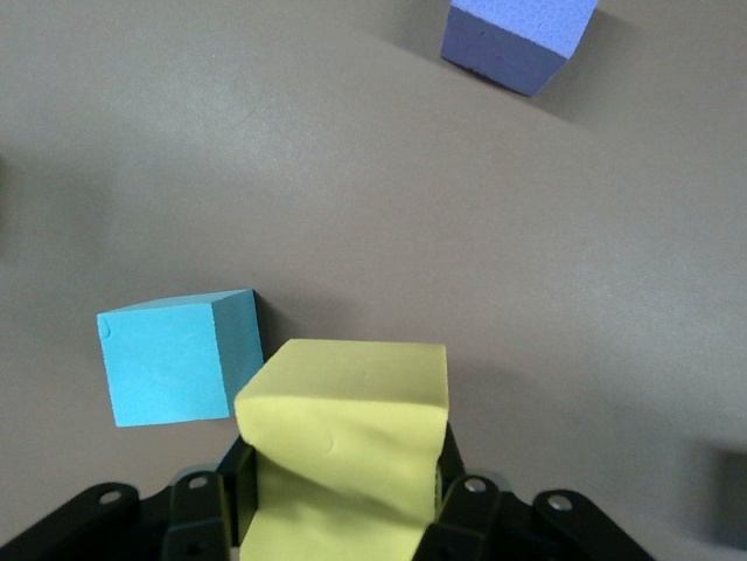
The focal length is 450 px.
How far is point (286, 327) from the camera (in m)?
0.280
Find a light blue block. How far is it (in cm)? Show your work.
Location: (182, 353)
Endpoints: (106, 370), (260, 348)
Apparent size = √((260 - 106)² + (370 - 348)²) = 156 px
Real size ≈ 8.0 cm
Distance = focal length × real size / apparent size = 450 × 8.0 / 156 = 23.1 cm
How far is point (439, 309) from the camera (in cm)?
27.2
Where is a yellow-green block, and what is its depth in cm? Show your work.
Location: (343, 417)
Endpoints: (256, 449), (440, 449)
Apparent size = 440 - 256 = 184 px
Real size ≈ 5.5 cm
Distance = focal length × real size / apparent size = 450 × 5.5 / 184 = 13.5 cm
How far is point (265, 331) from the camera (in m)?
0.282
